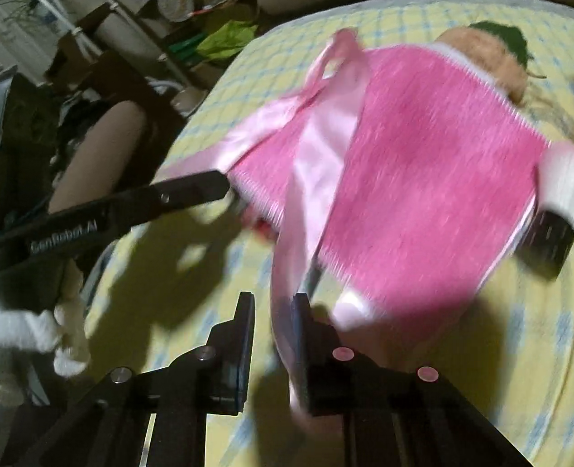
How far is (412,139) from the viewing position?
132mm

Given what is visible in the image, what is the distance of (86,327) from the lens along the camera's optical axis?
0.244 metres

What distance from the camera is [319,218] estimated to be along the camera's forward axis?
0.444ft

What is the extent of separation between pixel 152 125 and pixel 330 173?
2.518 ft

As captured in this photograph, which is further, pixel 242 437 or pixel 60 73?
pixel 60 73

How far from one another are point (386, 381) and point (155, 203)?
12.9 centimetres

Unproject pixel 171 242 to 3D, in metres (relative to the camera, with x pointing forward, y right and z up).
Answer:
(0.231, -0.101, -0.008)

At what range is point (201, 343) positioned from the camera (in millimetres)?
167

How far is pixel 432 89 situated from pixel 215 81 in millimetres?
1483

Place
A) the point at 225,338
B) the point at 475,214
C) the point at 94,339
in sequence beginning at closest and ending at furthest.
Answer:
the point at 225,338
the point at 475,214
the point at 94,339

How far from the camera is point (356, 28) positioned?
0.270 m

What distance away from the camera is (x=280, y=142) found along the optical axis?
15.4 centimetres

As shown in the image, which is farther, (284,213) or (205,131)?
(205,131)

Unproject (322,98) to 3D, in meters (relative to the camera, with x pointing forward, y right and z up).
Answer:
(0.149, 0.021, 0.078)

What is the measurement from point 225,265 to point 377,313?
0.109m

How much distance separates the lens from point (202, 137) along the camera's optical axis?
11.60 inches

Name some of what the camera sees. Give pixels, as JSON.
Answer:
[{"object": "white fluffy pompom", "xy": [573, 185]}]

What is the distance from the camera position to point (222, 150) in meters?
0.169
